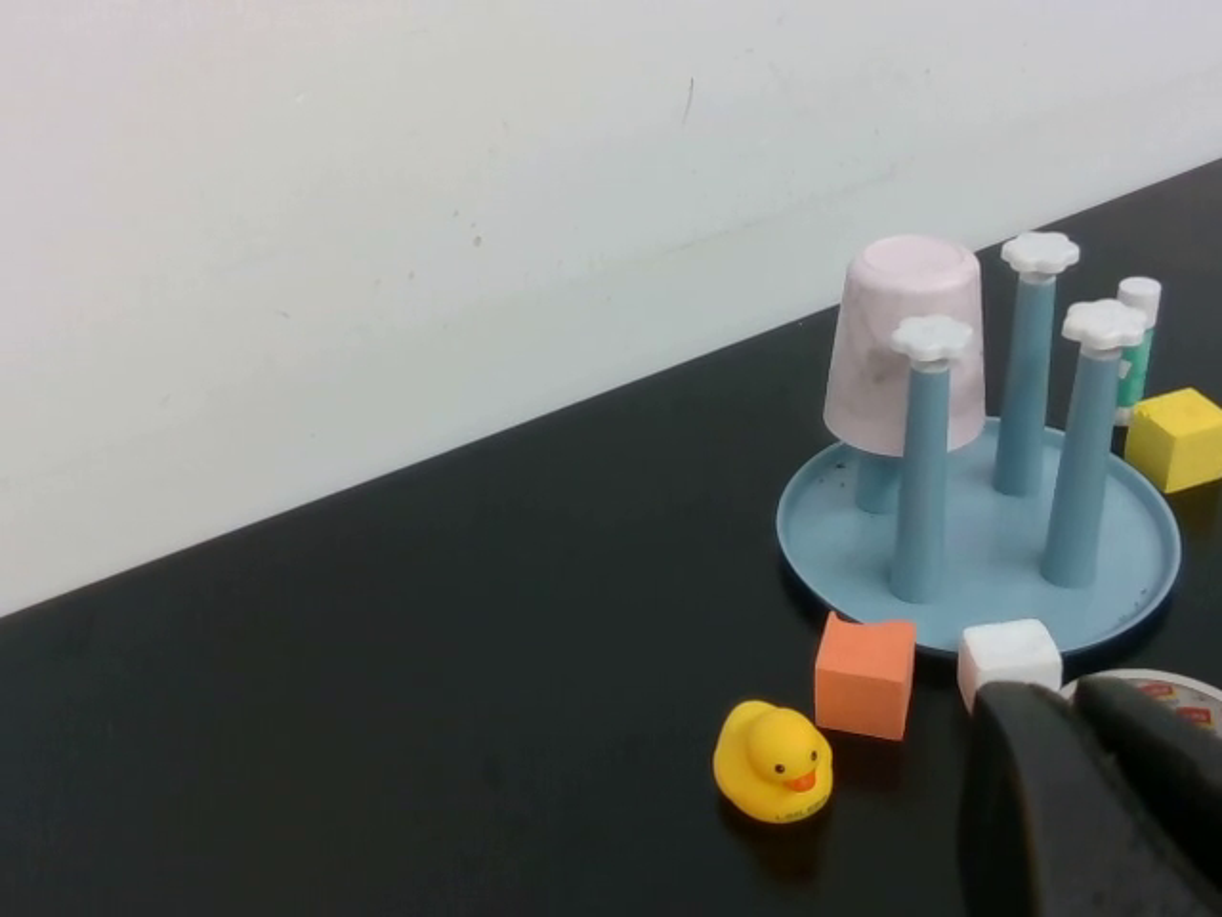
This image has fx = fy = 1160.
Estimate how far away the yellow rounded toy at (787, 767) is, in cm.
43.3
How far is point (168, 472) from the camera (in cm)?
58.6
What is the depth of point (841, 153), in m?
0.71
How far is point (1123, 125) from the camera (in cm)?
82.6
